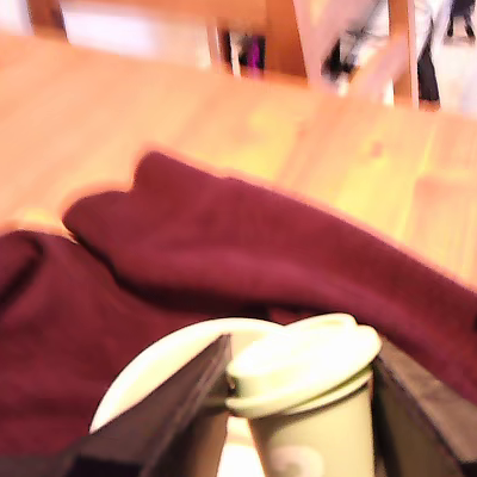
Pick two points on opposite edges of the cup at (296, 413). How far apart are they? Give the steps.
Physical span ≈ 2.8 cm
Endpoints: (234, 413), (370, 413)
Span in the image = 370 − 234 = 136 px
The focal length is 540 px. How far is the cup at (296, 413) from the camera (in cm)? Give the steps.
Distance = focal length × physical span / span in the image = 540 × 2.8 / 136 = 11.1 cm
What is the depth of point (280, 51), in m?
0.52
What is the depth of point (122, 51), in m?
0.52
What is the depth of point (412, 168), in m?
0.38
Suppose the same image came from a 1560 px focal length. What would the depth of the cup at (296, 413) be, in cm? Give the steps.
Distance = focal length × physical span / span in the image = 1560 × 2.8 / 136 = 32.1 cm
